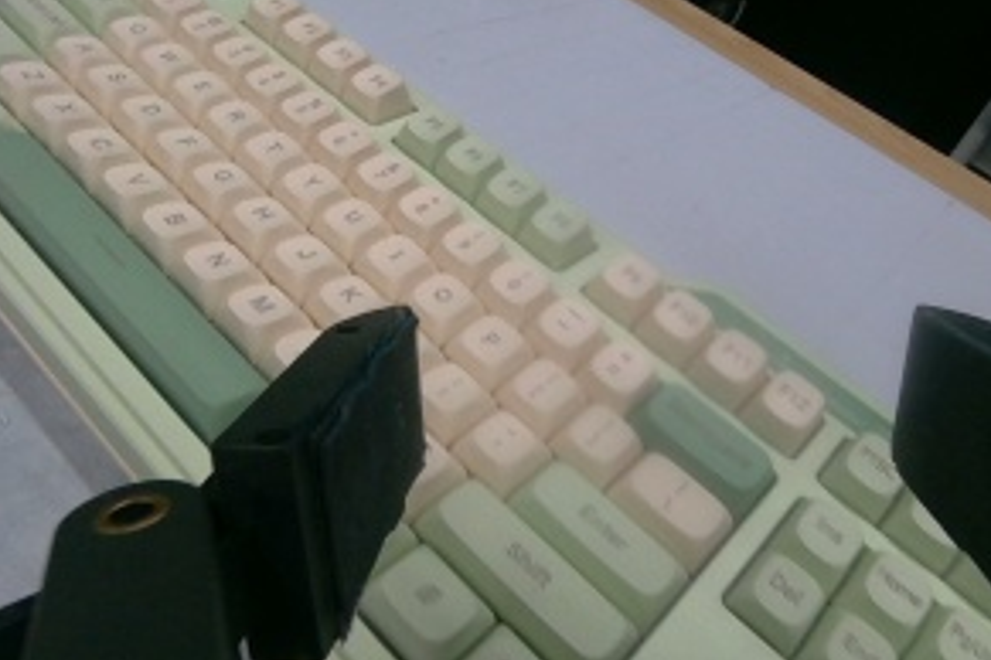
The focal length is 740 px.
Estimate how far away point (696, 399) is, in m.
0.191
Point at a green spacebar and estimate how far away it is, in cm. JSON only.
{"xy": [189, 358], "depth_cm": 16.7}
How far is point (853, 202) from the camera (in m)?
0.361
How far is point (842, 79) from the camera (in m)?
1.699
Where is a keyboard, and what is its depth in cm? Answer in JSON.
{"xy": [669, 569], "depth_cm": 16.0}
